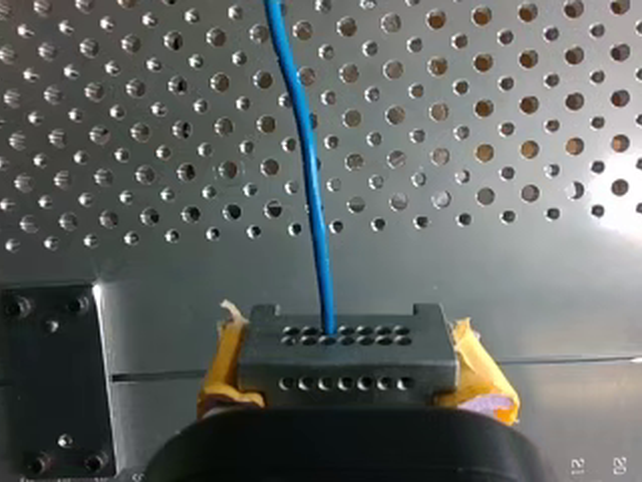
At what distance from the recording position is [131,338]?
30.4 cm

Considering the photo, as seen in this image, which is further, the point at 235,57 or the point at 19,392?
the point at 19,392

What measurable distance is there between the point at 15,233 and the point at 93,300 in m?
0.051

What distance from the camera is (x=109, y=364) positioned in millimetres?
306

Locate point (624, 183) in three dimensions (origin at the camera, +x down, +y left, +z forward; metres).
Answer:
(-0.026, -0.140, 0.278)

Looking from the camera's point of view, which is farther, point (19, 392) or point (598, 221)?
point (19, 392)

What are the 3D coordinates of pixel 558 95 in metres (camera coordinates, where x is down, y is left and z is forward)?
(-0.066, -0.107, 0.274)

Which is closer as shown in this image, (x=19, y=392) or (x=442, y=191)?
(x=442, y=191)

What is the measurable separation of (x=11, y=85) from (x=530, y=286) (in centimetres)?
26.5

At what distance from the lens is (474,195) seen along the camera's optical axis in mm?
282

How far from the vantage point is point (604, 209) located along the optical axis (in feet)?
0.911

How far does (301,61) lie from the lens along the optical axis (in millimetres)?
281

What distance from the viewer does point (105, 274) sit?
0.301 m

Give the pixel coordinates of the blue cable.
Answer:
(309,181)

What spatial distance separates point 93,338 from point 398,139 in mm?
177

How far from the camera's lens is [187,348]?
0.302 meters

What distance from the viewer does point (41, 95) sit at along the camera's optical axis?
294mm

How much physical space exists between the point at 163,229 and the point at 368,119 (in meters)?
0.112
